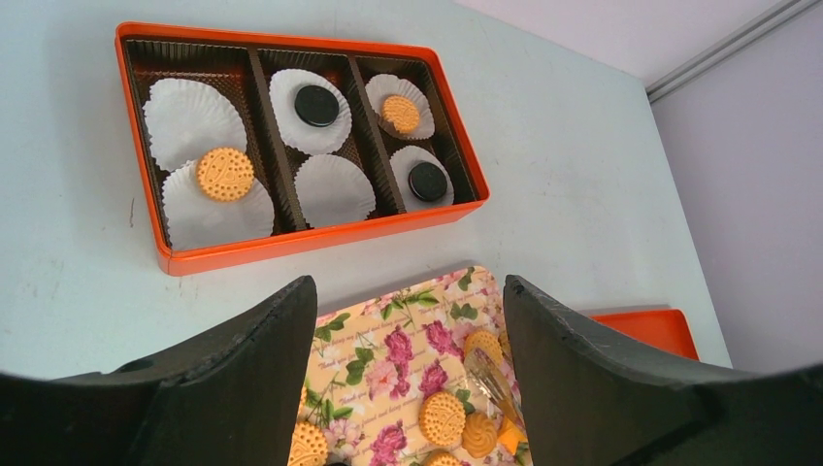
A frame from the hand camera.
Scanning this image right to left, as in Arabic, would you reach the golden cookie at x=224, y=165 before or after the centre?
after
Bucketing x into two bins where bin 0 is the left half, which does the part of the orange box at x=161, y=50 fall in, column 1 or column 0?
column 0
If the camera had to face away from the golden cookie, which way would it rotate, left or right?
right
